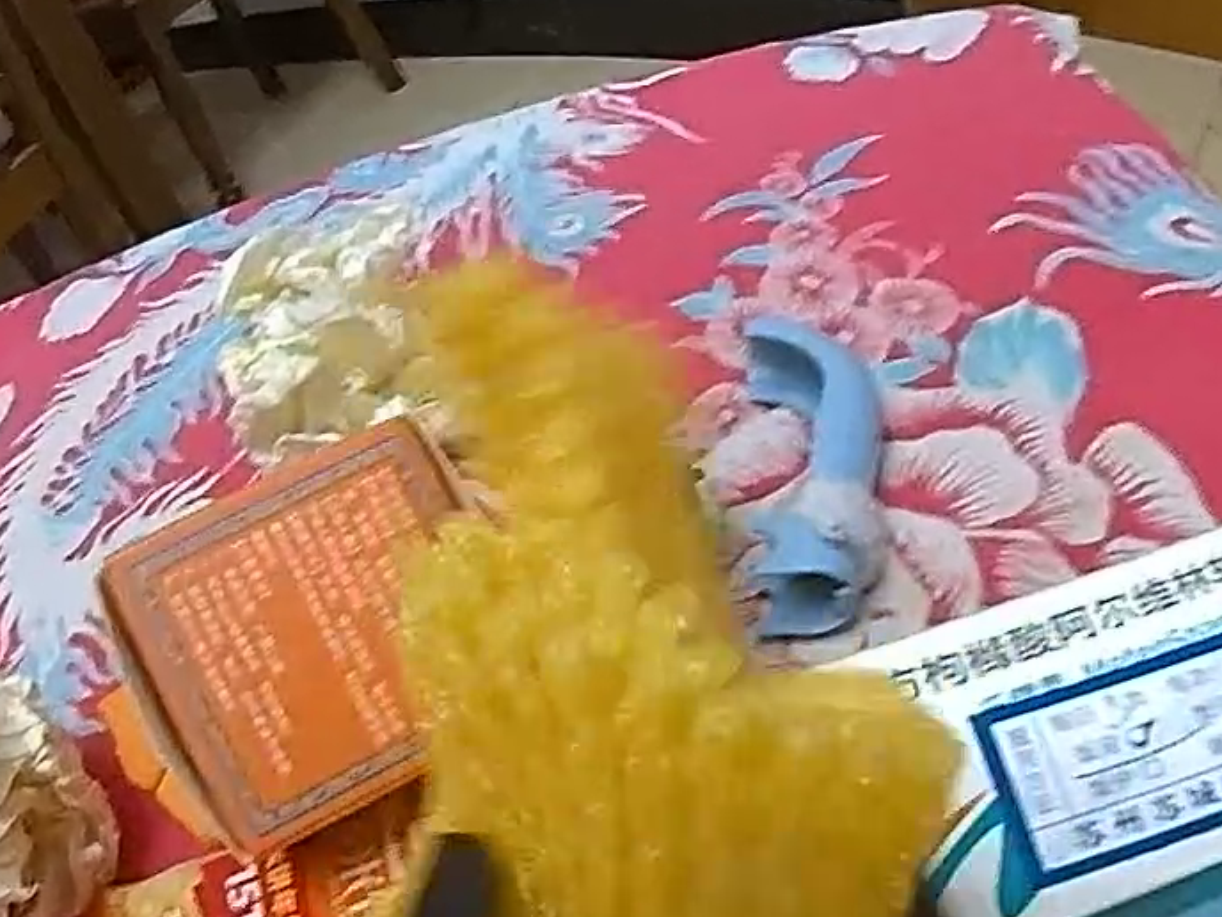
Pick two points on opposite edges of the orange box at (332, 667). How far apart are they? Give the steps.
True size: about 4.3 cm
Edge pixels: (245, 491), (394, 790)
Size in pixels = sqrt((394 - 245)^2 + (790 - 491)^2) = 334 px
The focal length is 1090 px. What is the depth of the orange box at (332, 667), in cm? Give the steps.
Distance from the camera = focal length * true size / size in pixels = 1090 * 4.3 / 334 = 14.0 cm
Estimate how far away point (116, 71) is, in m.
1.344
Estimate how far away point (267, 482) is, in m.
0.136
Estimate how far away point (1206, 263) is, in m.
0.226
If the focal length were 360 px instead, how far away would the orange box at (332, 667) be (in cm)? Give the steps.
Distance from the camera = focal length * true size / size in pixels = 360 * 4.3 / 334 = 4.6 cm
